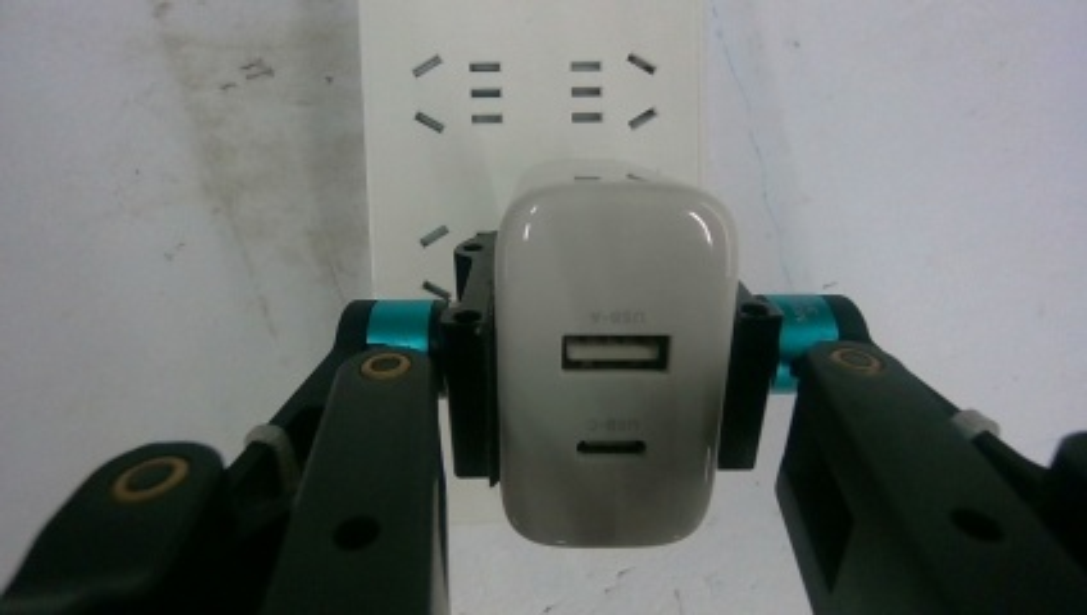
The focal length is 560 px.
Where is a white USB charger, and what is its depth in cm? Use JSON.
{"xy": [616, 367], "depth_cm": 8.4}
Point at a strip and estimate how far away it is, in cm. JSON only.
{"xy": [534, 103], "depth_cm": 14.0}
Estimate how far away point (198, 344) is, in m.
0.168
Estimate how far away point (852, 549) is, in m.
0.061
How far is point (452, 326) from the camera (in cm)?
8.5
